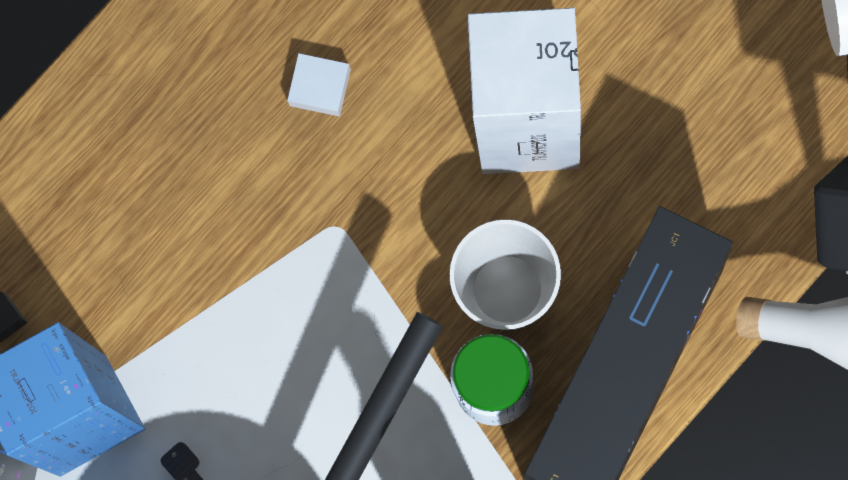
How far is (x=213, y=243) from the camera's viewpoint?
7.037ft

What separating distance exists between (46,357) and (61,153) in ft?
0.914

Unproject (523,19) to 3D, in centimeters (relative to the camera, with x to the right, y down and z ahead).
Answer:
(6.9, -15.3, 193.4)

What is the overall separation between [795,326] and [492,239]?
9.63 inches

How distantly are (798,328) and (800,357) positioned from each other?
3.331 ft

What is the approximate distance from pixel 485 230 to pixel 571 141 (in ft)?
0.309

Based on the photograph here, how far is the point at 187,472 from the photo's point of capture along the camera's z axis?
2114 millimetres

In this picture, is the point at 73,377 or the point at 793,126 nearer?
the point at 73,377

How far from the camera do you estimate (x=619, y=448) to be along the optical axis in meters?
1.953

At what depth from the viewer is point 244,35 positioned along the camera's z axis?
2170 mm

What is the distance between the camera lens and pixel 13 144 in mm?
2165

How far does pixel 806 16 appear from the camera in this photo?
2.149m

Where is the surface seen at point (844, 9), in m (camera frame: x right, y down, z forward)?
(0.277, -0.152, 1.833)

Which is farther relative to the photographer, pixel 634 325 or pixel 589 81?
pixel 589 81

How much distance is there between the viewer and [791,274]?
211.8 centimetres

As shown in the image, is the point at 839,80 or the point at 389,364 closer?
the point at 389,364

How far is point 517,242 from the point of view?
82.31 inches
